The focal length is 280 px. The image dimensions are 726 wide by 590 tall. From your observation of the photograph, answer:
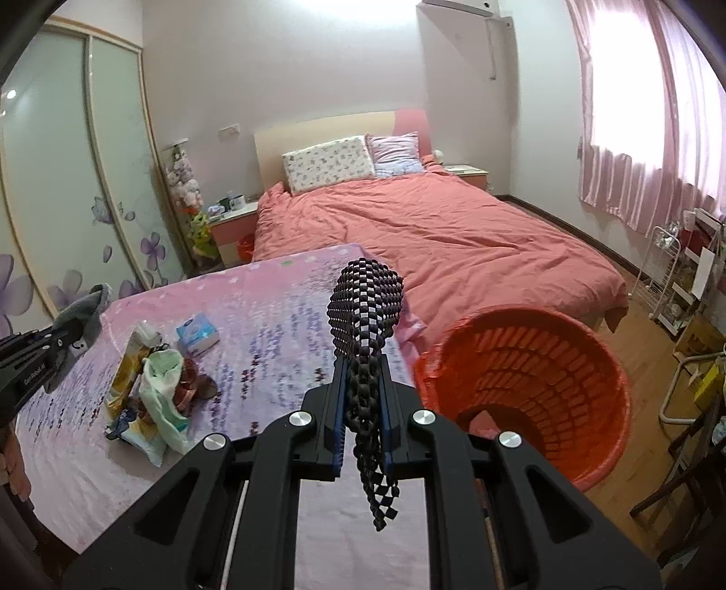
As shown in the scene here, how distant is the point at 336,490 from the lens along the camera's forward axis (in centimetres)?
19.2

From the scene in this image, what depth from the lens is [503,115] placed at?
2.263m

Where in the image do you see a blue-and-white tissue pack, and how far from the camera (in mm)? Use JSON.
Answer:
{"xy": [197, 334], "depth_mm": 344}

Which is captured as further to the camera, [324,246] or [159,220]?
[159,220]

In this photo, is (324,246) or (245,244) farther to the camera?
(245,244)

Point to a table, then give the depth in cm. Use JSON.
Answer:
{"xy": [273, 308], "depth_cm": 41.1}

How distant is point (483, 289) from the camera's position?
79.5 cm

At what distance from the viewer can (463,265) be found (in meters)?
0.936

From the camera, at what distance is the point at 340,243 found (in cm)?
111.9

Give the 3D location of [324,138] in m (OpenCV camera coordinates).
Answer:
(-0.316, -1.266, 1.989)

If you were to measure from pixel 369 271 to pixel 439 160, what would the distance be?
2.600m

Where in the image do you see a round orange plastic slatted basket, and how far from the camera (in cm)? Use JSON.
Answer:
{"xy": [544, 363], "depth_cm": 37.0}

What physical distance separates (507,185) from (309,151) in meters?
2.256

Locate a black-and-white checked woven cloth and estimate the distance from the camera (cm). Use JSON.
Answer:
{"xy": [364, 308], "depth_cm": 13.0}

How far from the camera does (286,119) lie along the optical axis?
1.903 meters

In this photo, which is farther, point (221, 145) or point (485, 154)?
point (485, 154)

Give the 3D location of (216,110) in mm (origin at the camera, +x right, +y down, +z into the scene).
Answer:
(-1197, -1513, 1673)

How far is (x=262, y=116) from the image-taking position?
72.21 inches

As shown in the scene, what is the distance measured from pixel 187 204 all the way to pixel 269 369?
7.153 ft

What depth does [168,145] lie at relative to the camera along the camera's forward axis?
1.621 metres

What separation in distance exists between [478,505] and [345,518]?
0.188m
